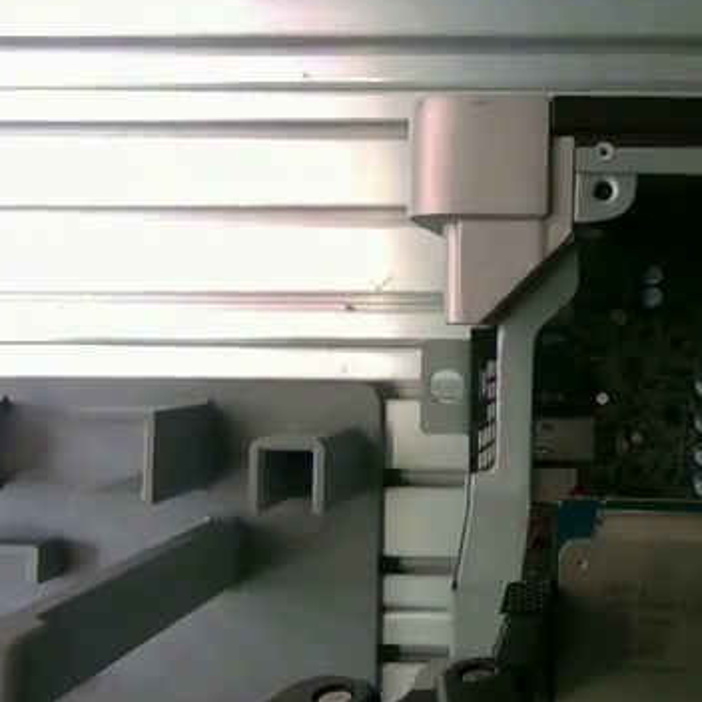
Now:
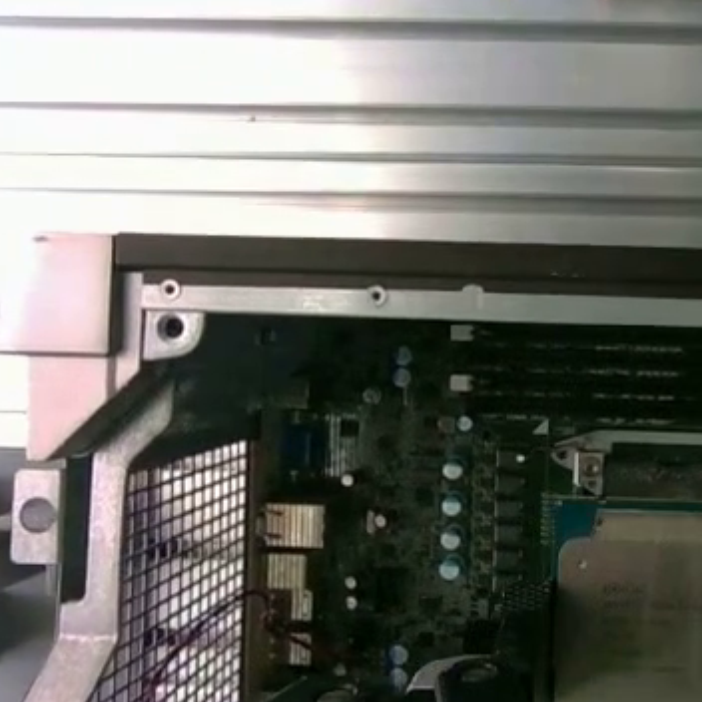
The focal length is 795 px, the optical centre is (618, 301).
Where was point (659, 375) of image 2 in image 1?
out of view
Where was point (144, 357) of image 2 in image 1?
[575, 220]
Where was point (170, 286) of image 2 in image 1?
[604, 148]
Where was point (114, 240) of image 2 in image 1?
[551, 103]
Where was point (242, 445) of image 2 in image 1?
hidden
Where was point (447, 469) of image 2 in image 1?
[700, 387]
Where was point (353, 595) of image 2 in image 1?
hidden
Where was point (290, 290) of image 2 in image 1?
out of view
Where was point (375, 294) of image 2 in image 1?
out of view
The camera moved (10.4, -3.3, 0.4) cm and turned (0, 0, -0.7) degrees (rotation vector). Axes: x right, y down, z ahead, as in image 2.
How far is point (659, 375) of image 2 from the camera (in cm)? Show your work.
Same point in image 1: out of view, so can't triangulate
Estimated depth ≈ 33.3 cm
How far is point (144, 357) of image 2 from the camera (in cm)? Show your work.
Same point in image 1: (575, 220)
Lens distortion: small
With the camera's turn undone = (575, 220) rotated by (0, 0, 0.7) degrees = (576, 219)
Parallax in x = 576 - 144 = 432 px
Pixels from centre = 576 - 618 = -42 px
Depth = (focal length × move right - pixels from centre × move ahead) / parallax = (795 × 10.4 - (-42) × 0.4) / 432 = (8268 - (-16.8)) / 432 = 8284.8 / 432 = 19.2 cm
